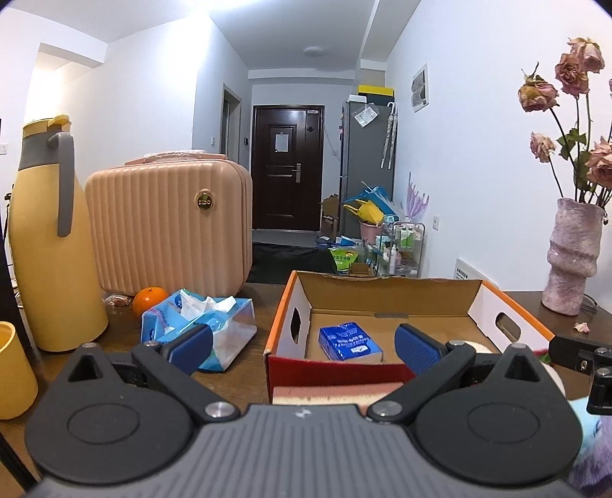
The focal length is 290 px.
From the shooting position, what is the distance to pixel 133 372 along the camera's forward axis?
0.079 meters

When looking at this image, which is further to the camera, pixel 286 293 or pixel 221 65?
pixel 221 65

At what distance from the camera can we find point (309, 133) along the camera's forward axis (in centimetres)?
432.6

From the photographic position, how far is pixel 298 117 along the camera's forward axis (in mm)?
4261

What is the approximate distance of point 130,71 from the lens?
2151 millimetres

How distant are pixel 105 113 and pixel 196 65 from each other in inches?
46.34

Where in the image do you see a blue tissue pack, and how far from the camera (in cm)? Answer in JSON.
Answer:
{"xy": [350, 341], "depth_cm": 33.1}

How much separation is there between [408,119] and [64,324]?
8.839ft

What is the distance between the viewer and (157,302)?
1.208 feet

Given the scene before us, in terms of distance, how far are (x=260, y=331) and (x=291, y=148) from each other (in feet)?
14.548

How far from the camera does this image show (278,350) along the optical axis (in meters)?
0.250

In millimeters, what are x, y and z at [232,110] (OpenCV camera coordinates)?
(-1019, -2041, 3580)

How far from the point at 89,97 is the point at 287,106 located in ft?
9.896

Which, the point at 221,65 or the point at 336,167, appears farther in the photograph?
the point at 336,167

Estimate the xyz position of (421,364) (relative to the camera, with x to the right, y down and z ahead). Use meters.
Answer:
(0.049, 0.046, 0.107)

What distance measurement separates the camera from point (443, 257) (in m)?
1.615

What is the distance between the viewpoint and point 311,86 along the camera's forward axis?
405.0 centimetres

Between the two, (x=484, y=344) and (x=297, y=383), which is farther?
(x=484, y=344)
